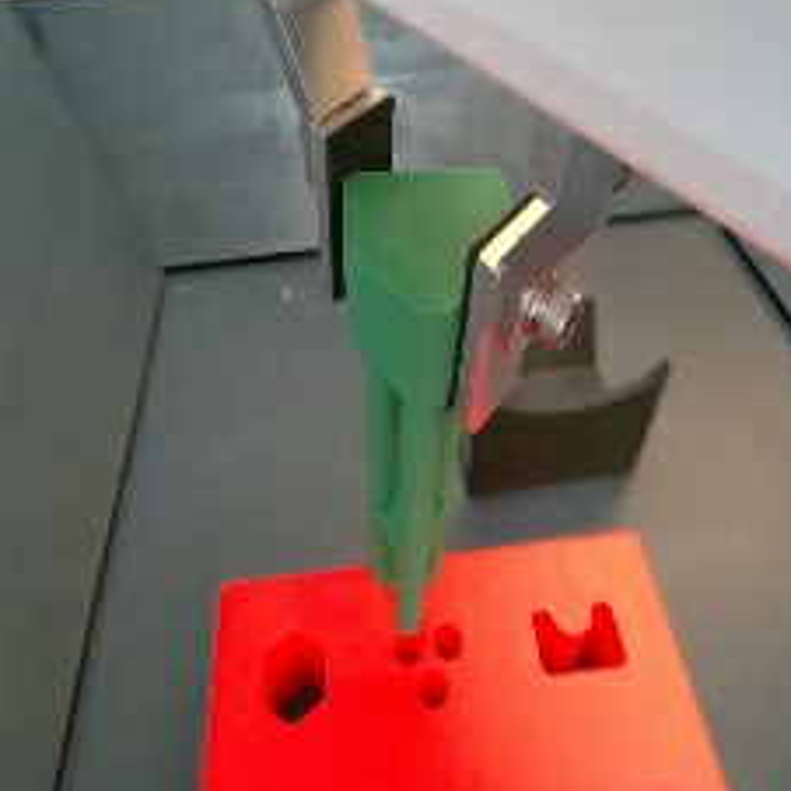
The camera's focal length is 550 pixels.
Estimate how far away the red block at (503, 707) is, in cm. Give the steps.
True size ≈ 22.8 cm
Edge pixels: (211, 707), (698, 707)
Size in pixels = 698 - 211 = 487 px
Depth = focal length · true size / size in pixels = 550 · 22.8 / 487 = 25.7 cm
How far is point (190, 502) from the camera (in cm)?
38.7
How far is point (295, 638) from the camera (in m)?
0.28
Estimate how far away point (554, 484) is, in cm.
38.0
